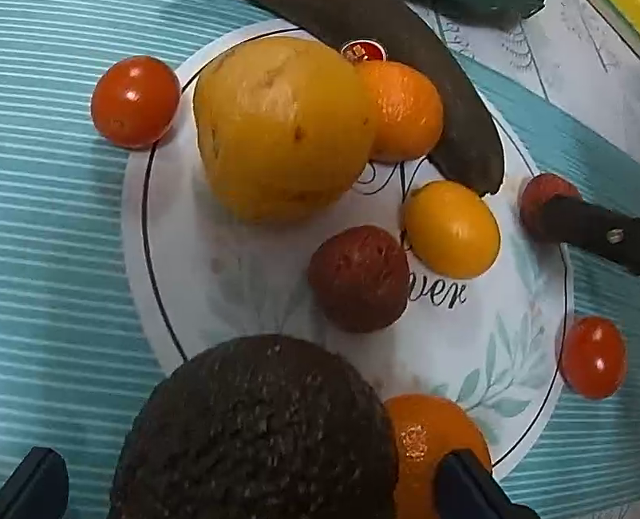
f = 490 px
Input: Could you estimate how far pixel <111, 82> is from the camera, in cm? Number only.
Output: 12.7
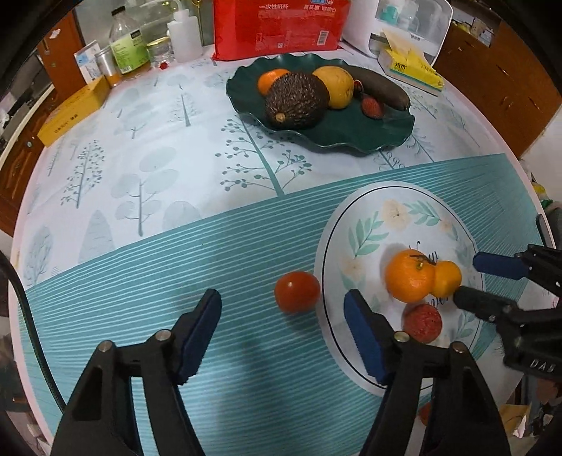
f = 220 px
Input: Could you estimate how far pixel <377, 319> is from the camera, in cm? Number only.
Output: 8.2
